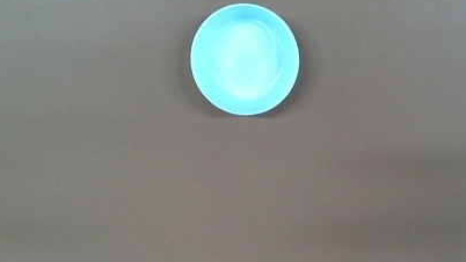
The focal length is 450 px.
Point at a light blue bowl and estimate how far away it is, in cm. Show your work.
Pixel: (244, 49)
Edges: (244, 4), (244, 115)
Apparent size = 115 − 4 = 111 px
True size ≈ 12.3 cm
Distance = focal length × true size ÷ apparent size = 450 × 12.3 ÷ 111 = 49.9 cm
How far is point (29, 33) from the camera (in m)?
0.517
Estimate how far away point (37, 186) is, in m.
0.575
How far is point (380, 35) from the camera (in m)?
0.536
